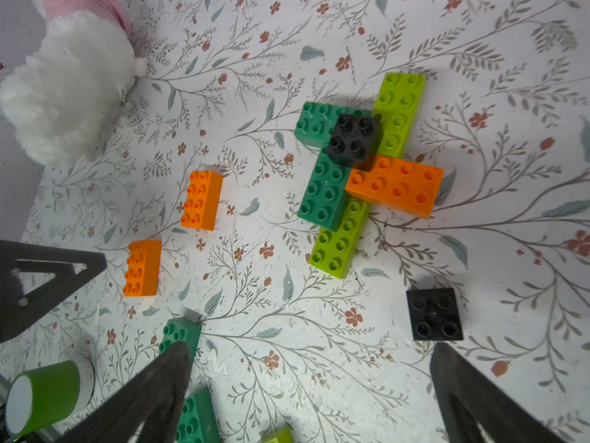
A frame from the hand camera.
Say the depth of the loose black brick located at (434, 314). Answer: 16.8 centimeters
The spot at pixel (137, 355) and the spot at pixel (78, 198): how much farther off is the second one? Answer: 13.3 centimeters
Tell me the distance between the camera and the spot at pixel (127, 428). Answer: 6.9 centimeters
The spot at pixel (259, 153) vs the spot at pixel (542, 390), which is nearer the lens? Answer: the spot at pixel (542, 390)
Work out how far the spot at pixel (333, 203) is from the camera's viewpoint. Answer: 19.7 centimeters
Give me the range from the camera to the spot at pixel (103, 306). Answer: 36.9 centimeters
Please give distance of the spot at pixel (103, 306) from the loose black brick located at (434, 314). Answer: 42.1 centimeters
